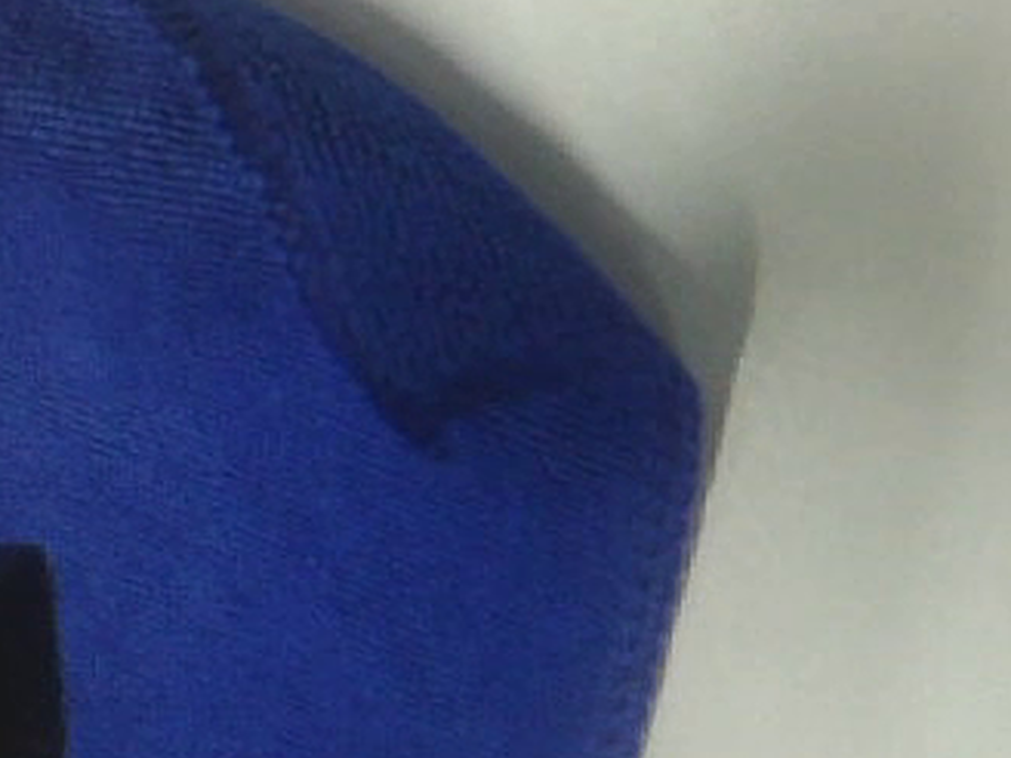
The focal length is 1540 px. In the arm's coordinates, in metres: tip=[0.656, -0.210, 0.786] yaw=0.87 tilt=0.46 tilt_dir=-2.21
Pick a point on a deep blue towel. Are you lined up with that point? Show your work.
Deep blue towel: pixel (47, 244)
Where the gripper would land: (801, 434)
Offset right in the picture: about -0.085 m
Offset up in the picture: about 0.008 m
Picture right, in the arm's axes = (cos(yaw), sin(yaw)) = (cos(0.87), sin(0.87)) = (0.645, 0.764)
Picture up, in the arm's axes = (-sin(yaw), cos(yaw)) = (-0.764, 0.645)
Move = offset right * picture right + offset up * picture up = -0.085 * (0.645, 0.764) + 0.008 * (-0.764, 0.645) = (-0.061, -0.060) m
Goal = tip + move = (0.656, -0.210) + (-0.061, -0.060) = (0.595, -0.270) m
Length of the move = sqrt((-0.061)^2 + (-0.060)^2) = 0.086 m
Lined up (within 0.02 m)? 0.086 >= 0.02, so no
